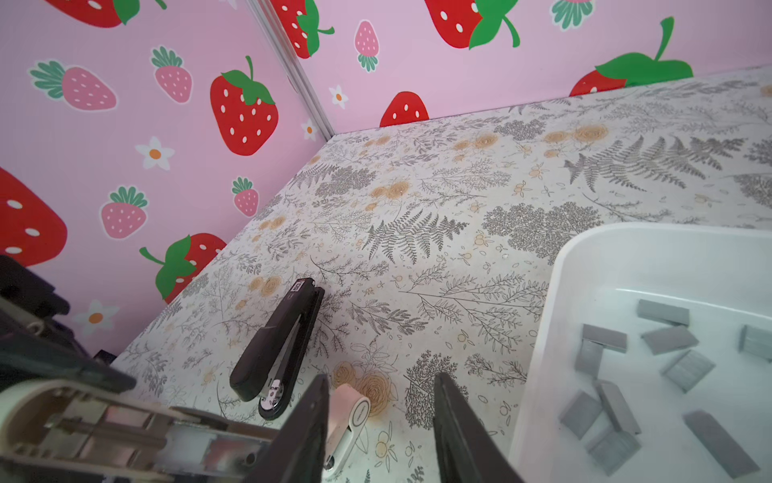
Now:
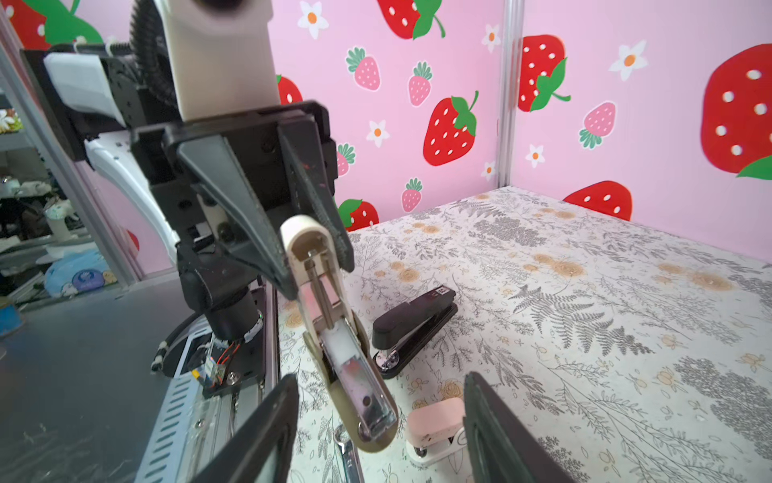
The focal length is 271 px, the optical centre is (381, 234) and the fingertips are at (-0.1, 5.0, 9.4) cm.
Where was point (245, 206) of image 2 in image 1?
out of view
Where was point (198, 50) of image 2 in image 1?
out of view
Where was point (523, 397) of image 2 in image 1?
[397, 333]
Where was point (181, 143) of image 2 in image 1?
out of view
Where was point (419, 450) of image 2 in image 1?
[328, 464]
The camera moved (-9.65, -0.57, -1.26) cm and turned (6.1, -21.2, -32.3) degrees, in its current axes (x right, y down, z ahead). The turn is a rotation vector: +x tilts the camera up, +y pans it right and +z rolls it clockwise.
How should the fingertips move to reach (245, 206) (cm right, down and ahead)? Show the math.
Same point in image 1: out of view, so can't triangulate
Estimated depth ≈ 11.4 cm
Right of the camera = (x - centre x) × depth / focal length = (245 - 381) × 11.4 / 271 = -5.7 cm
Down from the camera = (y - centre y) × depth / focal length = (206 - 234) × 11.4 / 271 = -1.2 cm
Offset = (right, down, depth) - fingertips = (-5.7, -1.2, 11.4) - (-0.1, 5.0, 9.4) = (-5.6, -6.2, 2.0) cm
Between the fingers? no
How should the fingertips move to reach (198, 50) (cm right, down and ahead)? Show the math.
Same point in image 1: out of view, so can't triangulate
Estimated depth ≈ 12.3 cm
Right of the camera ≈ -8.3 cm
Down from the camera ≈ -7.9 cm
Offset = (right, down, depth) - fingertips = (-8.3, -7.9, 12.3) - (-0.1, 5.0, 9.4) = (-8.2, -12.9, 2.9) cm
Between the fingers? no
